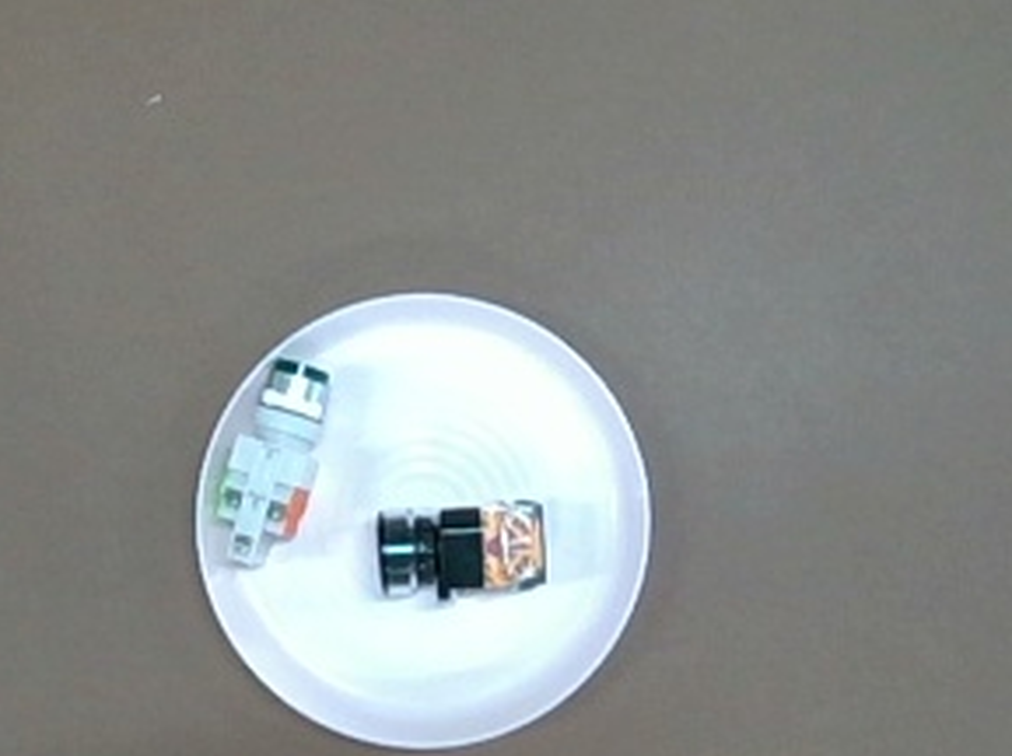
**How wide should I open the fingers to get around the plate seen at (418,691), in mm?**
Somewhere near 183 millimetres.

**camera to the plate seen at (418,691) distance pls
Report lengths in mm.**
Somewhere near 564 millimetres.

